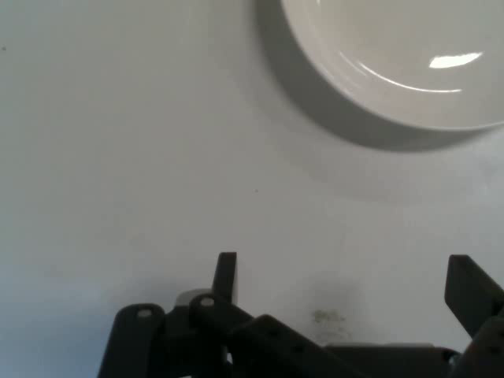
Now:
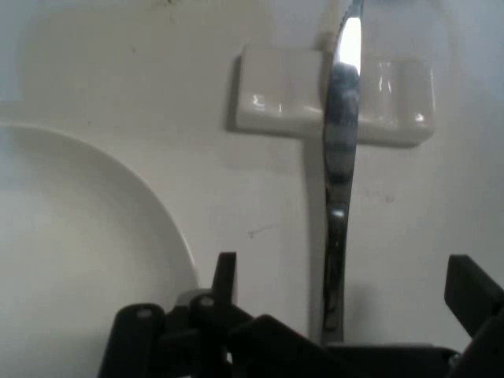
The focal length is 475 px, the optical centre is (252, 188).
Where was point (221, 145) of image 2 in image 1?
out of view
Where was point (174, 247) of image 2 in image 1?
out of view
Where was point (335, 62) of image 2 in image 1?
out of view
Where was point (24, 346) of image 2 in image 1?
out of view
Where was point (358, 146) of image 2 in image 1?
out of view
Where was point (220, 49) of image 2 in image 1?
out of view
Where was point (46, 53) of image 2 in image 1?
out of view
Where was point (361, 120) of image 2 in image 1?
out of view
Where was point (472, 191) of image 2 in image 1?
out of view
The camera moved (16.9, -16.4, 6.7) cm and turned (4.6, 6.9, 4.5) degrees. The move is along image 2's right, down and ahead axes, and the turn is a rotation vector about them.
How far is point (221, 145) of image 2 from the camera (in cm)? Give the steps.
Same point in image 1: out of view, so can't triangulate
Depth by eye ≈ 25.8 cm
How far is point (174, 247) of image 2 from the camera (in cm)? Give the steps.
Same point in image 1: out of view, so can't triangulate
Depth by eye ≈ 22.4 cm
